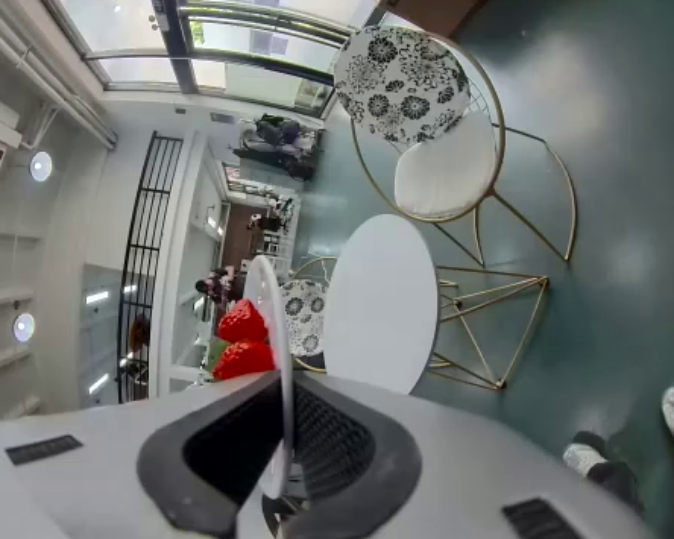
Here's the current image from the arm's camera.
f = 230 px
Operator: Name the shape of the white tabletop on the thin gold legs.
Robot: Round
Operator: How far is the spot at <387, 299> to point <325, 445> in metres?
Robot: Close to 0.44 m.
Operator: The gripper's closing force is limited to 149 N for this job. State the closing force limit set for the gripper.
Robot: The gripper's closing force limit is 149 N.
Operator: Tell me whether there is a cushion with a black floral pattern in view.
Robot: Yes, there is a cushion with a black floral pattern.
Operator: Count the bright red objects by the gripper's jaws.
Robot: Two
Operator: point <242, 91> or the spot at <387, 299> nearer to camera
Robot: The spot at <387, 299> is nearer.
